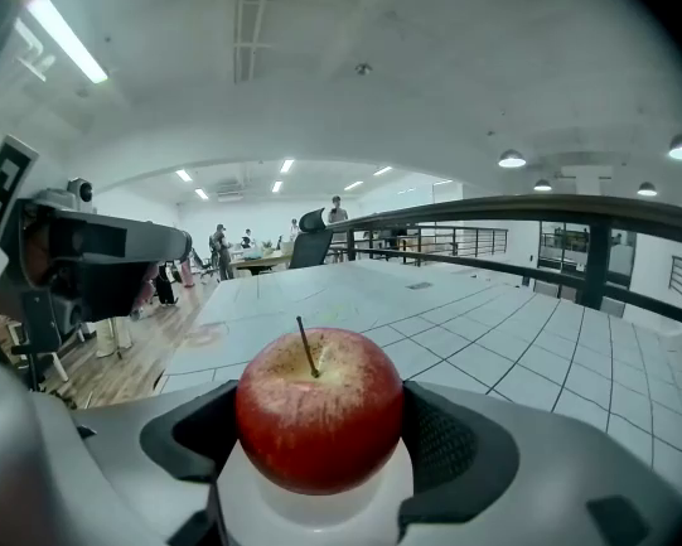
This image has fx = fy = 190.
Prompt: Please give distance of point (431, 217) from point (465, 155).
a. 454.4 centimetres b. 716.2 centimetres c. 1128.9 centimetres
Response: a

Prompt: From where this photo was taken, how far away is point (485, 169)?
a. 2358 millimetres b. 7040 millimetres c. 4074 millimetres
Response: c

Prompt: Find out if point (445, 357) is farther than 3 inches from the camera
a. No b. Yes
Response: b

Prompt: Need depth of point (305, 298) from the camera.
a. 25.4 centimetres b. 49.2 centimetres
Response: b

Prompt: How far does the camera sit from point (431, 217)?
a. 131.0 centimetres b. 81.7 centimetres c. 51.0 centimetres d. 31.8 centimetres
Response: b

